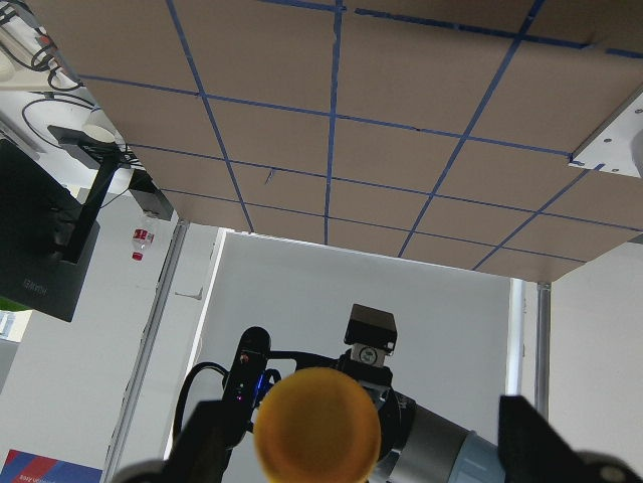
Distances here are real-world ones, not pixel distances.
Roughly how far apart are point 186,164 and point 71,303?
22.63 inches

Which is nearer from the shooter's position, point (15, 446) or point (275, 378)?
point (275, 378)

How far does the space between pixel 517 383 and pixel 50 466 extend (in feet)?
7.554

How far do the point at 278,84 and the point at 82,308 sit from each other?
2.110m

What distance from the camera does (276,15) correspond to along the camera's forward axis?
640 mm

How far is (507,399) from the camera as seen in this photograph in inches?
5.47

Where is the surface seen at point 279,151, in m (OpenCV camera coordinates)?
(-0.093, -0.191, 0.989)

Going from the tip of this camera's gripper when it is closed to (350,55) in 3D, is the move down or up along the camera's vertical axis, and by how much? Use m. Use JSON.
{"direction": "up", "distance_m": 0.331}

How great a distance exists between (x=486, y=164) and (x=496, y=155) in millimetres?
38

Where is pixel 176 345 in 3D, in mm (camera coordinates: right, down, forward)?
(-765, 540, 2427)

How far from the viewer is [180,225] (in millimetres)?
1489

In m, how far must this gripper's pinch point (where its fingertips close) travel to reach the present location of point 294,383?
0.026

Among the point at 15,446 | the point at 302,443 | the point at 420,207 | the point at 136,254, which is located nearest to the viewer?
the point at 302,443

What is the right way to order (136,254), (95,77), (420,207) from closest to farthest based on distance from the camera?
(95,77)
(420,207)
(136,254)

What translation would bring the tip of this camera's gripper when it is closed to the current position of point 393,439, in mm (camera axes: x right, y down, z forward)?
(42, 95, 202)

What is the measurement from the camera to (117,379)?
2.325 m

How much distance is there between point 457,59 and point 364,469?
0.641m

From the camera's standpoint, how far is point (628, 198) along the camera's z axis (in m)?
0.926

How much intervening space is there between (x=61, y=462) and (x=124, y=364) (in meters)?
0.516

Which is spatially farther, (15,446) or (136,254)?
(15,446)

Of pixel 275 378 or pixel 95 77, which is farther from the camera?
pixel 95 77

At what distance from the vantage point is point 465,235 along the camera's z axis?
1.243 meters

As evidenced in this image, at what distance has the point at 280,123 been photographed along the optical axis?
0.888 metres

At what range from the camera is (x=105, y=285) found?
2459mm

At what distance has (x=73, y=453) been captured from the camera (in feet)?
7.303

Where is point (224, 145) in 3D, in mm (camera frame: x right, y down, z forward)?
(-213, -207, 1006)

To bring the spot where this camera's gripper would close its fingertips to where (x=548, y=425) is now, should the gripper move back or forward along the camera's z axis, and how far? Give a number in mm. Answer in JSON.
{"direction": "back", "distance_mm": 36}
